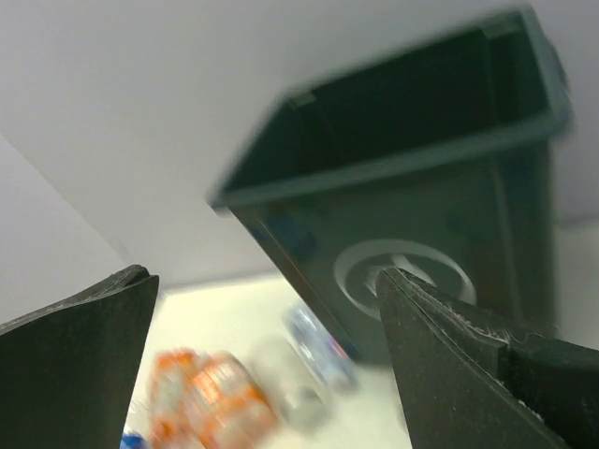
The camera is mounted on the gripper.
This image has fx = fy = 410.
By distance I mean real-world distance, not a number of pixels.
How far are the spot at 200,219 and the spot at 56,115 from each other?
12.6 in
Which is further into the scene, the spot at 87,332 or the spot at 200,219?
the spot at 200,219
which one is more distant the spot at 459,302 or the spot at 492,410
the spot at 459,302
